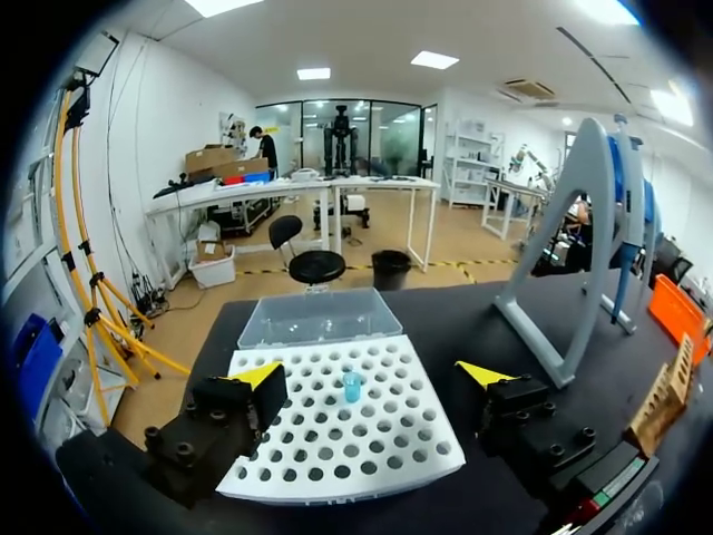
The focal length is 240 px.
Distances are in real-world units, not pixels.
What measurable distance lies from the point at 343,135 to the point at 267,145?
1759mm

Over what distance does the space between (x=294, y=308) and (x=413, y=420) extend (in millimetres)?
179

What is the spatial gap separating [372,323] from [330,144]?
115.56 inches

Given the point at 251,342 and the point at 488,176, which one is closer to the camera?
the point at 251,342

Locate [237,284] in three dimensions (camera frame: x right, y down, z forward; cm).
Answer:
(-106.2, 4.4, 172.2)

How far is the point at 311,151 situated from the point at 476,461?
5.822m

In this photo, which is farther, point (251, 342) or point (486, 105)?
point (486, 105)

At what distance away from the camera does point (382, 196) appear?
4665mm

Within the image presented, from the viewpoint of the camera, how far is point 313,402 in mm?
124

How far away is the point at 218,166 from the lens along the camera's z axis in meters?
2.148

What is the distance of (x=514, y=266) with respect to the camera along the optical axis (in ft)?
7.066

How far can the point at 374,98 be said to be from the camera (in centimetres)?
428.2

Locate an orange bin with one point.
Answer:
[680, 313]

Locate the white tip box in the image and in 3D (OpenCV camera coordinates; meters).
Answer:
[335,428], at (-0.017, 0.078, 0.106)

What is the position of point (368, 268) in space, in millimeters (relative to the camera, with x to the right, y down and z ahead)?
(-1, -97, 2053)

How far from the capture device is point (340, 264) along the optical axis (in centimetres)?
129.7

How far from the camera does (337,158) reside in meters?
2.651

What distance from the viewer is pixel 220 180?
152.6 cm

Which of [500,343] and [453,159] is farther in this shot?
[453,159]
